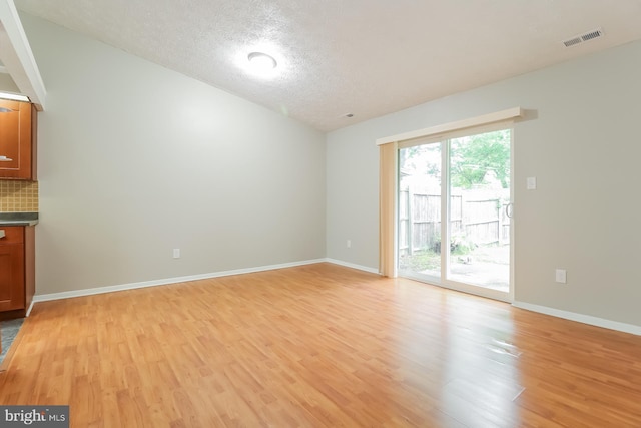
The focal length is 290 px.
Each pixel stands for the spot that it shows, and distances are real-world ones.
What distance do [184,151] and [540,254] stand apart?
15.1ft

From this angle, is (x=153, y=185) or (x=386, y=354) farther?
(x=153, y=185)

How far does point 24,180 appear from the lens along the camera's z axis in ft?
10.7

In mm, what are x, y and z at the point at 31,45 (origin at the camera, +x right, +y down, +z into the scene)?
(-3275, -1907, 3330)

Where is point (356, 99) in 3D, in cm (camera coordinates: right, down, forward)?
(51, -165, 424)

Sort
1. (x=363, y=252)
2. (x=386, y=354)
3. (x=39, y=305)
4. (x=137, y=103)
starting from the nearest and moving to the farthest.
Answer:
(x=386, y=354), (x=39, y=305), (x=137, y=103), (x=363, y=252)

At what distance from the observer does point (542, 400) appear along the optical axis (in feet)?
5.33

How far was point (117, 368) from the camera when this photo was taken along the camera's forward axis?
6.45ft

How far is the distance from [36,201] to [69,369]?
240cm

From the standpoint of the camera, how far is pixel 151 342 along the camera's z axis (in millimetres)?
2359

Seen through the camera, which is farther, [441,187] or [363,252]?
[363,252]

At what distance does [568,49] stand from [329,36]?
7.24ft

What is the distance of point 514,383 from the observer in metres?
1.79

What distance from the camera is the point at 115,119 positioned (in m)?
3.78

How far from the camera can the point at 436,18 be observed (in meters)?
2.53

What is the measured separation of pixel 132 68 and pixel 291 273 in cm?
365

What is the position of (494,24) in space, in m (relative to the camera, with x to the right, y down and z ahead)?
(1.47, -1.60, 2.49)

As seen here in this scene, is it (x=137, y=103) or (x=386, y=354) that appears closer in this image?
(x=386, y=354)

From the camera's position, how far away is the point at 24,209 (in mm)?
3273

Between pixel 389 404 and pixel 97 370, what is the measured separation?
1.87 metres

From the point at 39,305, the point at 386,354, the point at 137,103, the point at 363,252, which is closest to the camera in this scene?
the point at 386,354

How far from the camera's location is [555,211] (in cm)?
293

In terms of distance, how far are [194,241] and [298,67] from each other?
2.83 metres
